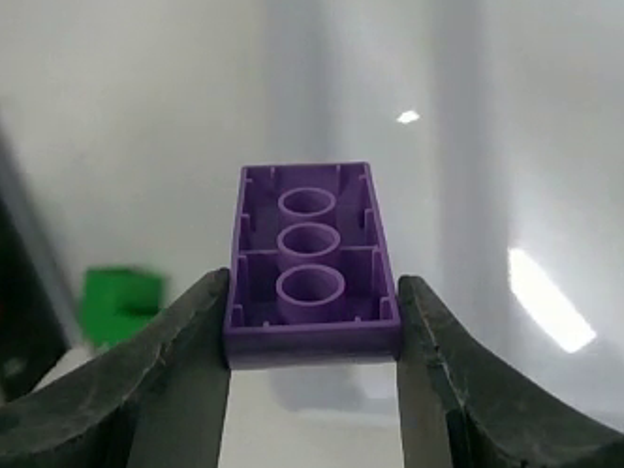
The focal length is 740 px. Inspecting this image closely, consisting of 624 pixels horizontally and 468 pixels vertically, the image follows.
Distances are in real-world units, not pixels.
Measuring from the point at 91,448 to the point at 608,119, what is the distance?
0.806ft

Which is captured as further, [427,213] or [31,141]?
[31,141]

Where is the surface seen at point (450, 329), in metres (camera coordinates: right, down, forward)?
(0.021, 0.014, 0.111)

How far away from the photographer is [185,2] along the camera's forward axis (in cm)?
41.4

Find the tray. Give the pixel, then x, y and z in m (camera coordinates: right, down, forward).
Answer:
(553, 128), at (0.094, -0.041, 0.281)

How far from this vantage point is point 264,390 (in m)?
0.37

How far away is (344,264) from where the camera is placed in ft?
0.50

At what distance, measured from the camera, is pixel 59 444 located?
0.222 feet

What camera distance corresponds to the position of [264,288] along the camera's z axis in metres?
0.15

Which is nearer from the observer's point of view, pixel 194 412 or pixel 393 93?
pixel 194 412

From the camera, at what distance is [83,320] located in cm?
41.8

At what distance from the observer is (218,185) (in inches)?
15.54

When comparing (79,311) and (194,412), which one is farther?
(79,311)

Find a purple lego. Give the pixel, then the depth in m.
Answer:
[311,247], 0.161 m

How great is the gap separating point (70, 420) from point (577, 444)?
0.05 metres

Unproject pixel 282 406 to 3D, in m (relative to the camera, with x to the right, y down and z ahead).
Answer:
(-0.013, 0.077, 0.334)

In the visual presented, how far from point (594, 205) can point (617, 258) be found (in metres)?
0.02

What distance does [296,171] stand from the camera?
178mm

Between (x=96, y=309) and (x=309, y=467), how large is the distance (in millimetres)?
147
